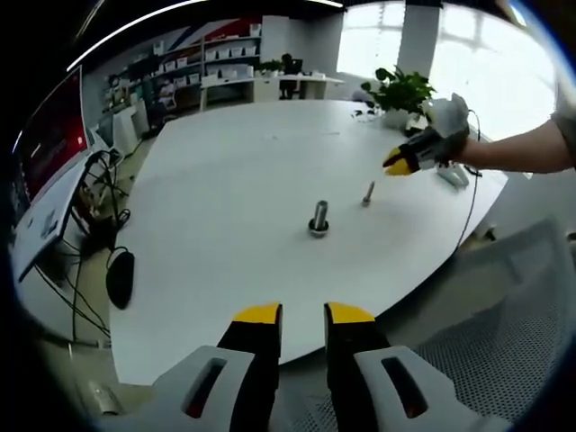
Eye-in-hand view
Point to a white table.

225,180

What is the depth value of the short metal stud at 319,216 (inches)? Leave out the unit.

12.1

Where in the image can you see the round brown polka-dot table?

Round brown polka-dot table not visible.

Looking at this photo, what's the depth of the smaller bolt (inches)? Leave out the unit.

16.0

